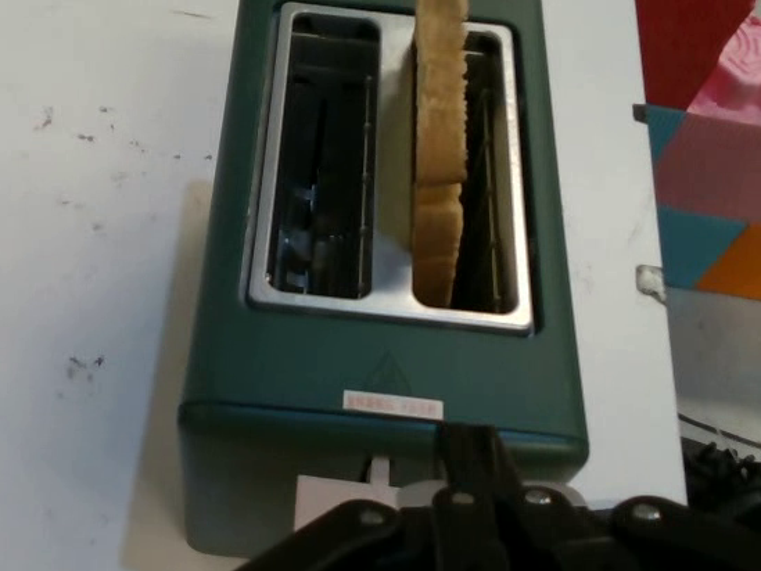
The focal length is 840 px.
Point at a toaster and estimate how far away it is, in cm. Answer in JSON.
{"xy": [291, 412], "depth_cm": 24.5}
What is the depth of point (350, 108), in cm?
36.4
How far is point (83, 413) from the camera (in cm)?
40.6
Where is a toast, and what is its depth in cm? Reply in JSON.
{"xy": [438, 148], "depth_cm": 25.0}
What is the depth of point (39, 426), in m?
0.401
